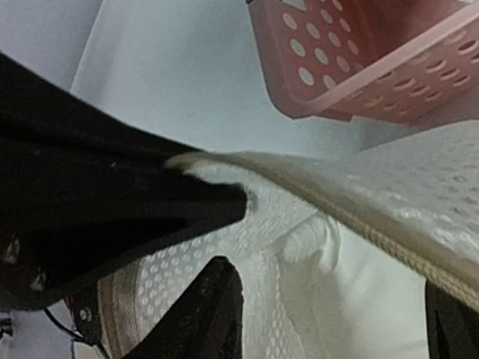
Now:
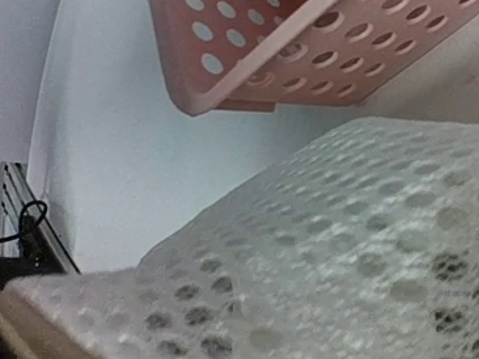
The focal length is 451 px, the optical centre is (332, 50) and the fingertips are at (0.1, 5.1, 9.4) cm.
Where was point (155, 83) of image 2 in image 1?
[212, 76]
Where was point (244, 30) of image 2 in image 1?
[326, 50]
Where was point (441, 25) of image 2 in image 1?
out of view
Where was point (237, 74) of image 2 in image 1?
[342, 90]
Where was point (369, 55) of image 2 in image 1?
[434, 84]
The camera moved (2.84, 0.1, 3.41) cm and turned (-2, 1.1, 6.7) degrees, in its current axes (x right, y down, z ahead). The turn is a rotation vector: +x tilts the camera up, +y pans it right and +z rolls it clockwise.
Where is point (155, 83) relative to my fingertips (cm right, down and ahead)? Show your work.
In image 1: (212, 76)
Lens distortion: too large to triangulate
Estimated depth ≈ 30.1 cm
Right of the camera ≈ -12.5 cm
Down from the camera ≈ 2.3 cm
From the fingertips = (right, down, depth) − fingertips = (-12.5, 2.3, 30.1) − (0.1, 5.1, 9.4) = (-12.6, -2.8, 20.7) cm
If I closed now, would that point be between the fingertips? no
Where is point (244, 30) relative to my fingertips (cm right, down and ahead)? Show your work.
In image 1: (326, 50)
Lens distortion: small
With the camera's turn undone = (326, 50) rotated by (2, -1.1, -6.7) degrees = (316, 35)
Shift in x = 316 − 244 = 72 px
Pixels from centre = 316 − 332 = -16 px
Depth = (focal length × move right − pixels from centre × move ahead) / shift = (451 × 2.84 − (-16) × 3.41) / 72 = (1280.84 − (-54.56)) / 72 = 1335.4 / 72 = 18.5 cm
Right of the camera = (x − centre x) × depth / focal length = (244 − 332) × 18.5 / 451 = -3.6 cm
Down from the camera = (y − centre y) × depth / focal length = (30 − 50) × 18.5 / 451 = -0.8 cm
From the fingertips = (right, down, depth) − fingertips = (-3.6, -0.8, 18.5) − (0.1, 5.1, 9.4) = (-3.7, -5.9, 9.1) cm
If I closed now, would that point be between the fingertips? no
